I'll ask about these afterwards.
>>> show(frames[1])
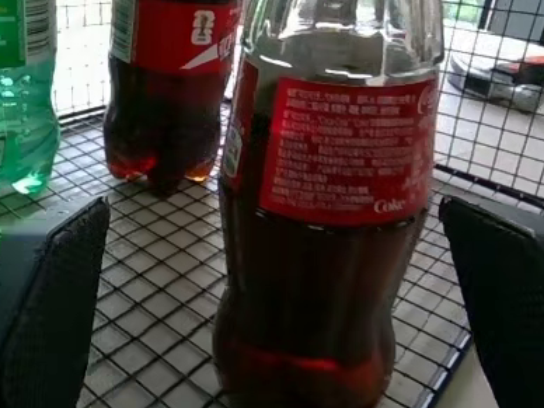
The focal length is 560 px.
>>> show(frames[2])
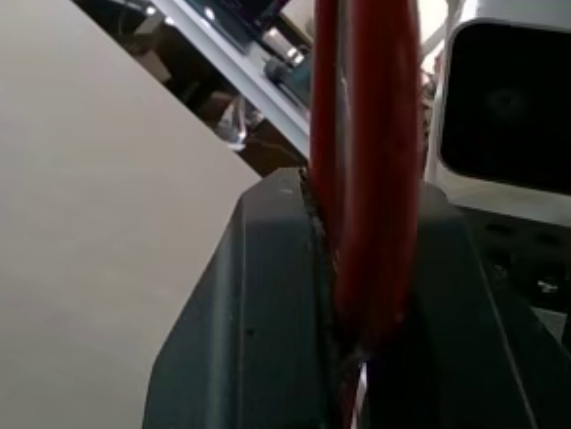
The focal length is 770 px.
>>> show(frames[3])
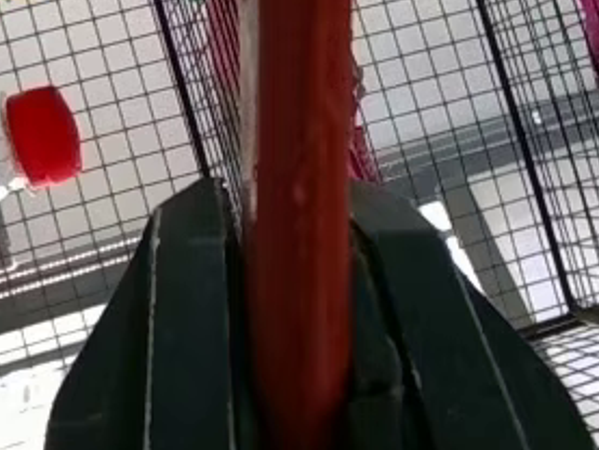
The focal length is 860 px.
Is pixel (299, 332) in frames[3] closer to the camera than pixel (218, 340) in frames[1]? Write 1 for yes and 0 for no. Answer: 1
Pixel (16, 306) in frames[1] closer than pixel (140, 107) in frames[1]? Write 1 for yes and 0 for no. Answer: 1
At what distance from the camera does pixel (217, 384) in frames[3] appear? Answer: 65 mm
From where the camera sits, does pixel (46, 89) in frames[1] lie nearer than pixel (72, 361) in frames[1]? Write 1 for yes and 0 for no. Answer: 0
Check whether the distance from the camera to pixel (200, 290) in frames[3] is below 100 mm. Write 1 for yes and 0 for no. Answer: 1
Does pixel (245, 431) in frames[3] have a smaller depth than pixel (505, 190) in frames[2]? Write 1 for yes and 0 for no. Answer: 1
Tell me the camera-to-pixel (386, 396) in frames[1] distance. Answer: 189 mm
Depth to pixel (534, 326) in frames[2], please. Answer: 68 mm
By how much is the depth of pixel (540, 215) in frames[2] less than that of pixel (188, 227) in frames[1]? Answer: 87 mm
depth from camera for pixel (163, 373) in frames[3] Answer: 66 mm
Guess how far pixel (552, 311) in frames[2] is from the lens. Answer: 155 mm
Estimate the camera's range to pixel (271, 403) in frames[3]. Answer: 66 mm
